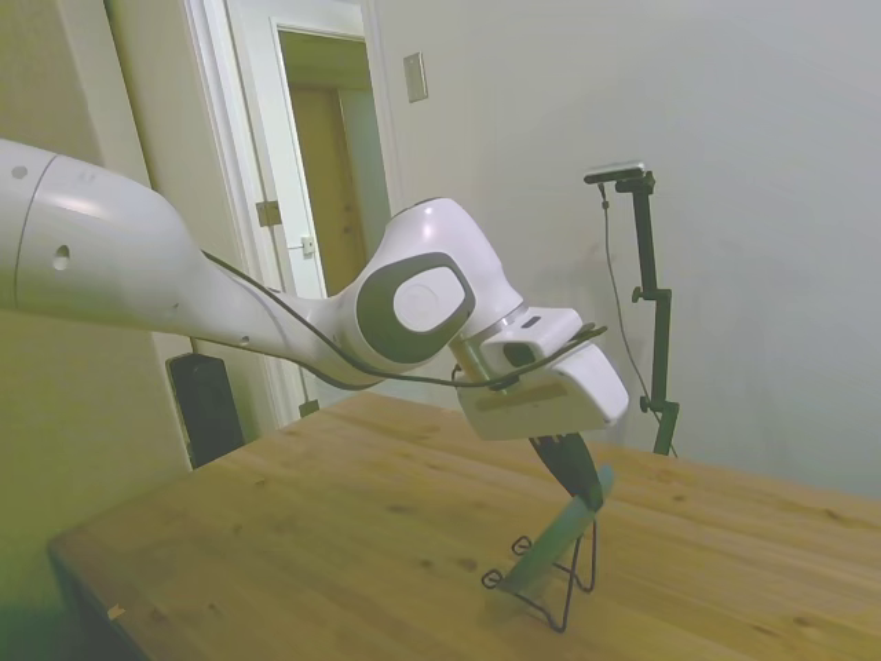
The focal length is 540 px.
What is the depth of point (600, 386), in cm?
46.0
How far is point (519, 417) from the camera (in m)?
0.545
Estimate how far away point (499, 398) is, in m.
0.559
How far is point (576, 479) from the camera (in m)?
0.542
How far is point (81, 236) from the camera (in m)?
0.334
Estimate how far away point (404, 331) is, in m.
0.434
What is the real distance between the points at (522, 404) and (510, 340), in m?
0.084
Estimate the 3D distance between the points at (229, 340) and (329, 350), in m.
0.089
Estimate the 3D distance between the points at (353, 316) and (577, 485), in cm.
28.7
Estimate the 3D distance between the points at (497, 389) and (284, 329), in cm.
21.0
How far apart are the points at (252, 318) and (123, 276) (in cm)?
14.8
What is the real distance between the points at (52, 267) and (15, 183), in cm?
5.3
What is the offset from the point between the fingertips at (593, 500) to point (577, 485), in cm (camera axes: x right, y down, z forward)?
-2.0, -1.9, -1.1
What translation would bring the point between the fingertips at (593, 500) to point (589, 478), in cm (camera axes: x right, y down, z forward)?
-0.8, -2.7, -1.5
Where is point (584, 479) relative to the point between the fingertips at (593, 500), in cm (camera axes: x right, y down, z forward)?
-1.5, -2.7, -2.0
